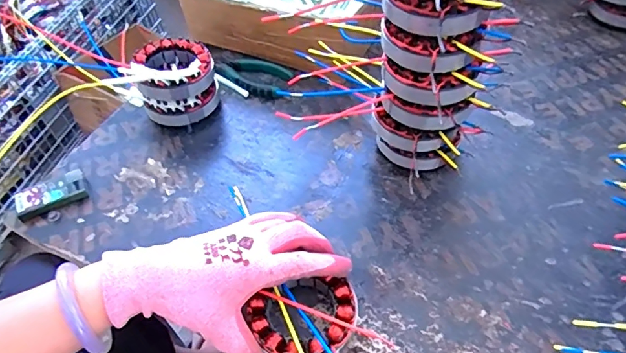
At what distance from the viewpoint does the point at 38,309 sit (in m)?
0.307

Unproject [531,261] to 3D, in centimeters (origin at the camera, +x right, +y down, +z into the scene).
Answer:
(19.6, 7.6, 41.7)

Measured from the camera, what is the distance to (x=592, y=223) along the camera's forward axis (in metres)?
0.443

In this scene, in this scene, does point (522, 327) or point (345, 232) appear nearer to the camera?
point (522, 327)

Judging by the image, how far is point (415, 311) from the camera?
39.3cm

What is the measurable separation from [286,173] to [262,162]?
31 mm

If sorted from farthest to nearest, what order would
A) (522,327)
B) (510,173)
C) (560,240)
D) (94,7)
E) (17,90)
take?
1. (94,7)
2. (17,90)
3. (510,173)
4. (560,240)
5. (522,327)

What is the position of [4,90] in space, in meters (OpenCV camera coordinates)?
(-0.647, -0.180, 0.974)

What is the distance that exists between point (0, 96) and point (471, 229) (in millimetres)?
988

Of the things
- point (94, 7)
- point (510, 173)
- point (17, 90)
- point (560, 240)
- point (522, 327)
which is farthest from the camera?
point (94, 7)

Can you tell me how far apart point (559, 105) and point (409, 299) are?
317 mm

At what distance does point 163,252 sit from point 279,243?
8.6 cm

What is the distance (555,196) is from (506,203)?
5.2 cm

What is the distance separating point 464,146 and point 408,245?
13.9 centimetres

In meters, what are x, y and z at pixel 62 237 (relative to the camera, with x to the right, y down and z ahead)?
(-0.244, 0.059, 0.454)

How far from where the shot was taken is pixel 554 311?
388 mm

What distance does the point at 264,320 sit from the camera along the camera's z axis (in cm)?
36.3

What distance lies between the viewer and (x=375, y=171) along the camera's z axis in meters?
0.491

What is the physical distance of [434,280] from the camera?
410 mm

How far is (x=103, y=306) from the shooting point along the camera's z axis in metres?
0.316

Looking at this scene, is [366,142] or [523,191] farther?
[366,142]

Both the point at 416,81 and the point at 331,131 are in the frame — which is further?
the point at 331,131

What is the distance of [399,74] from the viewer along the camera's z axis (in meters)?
0.400
